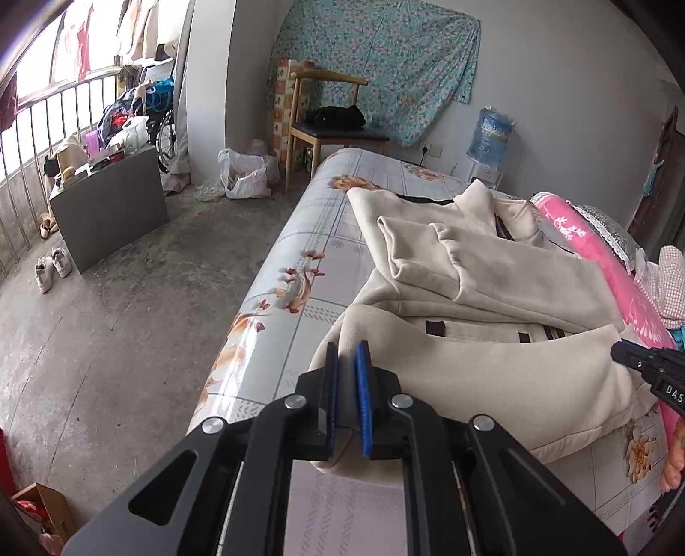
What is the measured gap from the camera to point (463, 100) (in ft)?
4.367

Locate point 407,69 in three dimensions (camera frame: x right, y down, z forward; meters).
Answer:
(0.430, -1.439, 1.251)

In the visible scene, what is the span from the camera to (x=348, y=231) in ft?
1.000

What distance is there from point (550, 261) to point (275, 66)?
6.111 feet

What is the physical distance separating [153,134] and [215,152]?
21.69 inches

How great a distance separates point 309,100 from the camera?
139.9cm

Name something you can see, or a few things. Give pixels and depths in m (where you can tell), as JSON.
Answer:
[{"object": "wooden chair", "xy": [328, 132], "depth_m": 1.031}, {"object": "water bottle", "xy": [492, 137]}, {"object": "large cream zip jacket", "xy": [492, 274], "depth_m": 0.253}, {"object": "grey box", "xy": [111, 205]}, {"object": "bed", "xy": [308, 240], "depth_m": 0.283}]

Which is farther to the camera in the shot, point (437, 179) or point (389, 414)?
point (437, 179)

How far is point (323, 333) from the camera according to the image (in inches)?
7.78

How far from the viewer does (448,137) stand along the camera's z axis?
1.543 metres

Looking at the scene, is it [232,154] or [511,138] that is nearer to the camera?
[232,154]

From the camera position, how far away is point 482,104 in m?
1.318

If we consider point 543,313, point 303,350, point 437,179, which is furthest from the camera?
point 437,179

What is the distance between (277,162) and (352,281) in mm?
1512

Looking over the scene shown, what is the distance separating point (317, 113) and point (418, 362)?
125.7 cm

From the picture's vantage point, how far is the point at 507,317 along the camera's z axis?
8.58 inches

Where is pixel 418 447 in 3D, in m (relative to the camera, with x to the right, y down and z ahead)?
(0.020, 0.043, 0.059)

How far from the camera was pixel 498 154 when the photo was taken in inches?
54.15
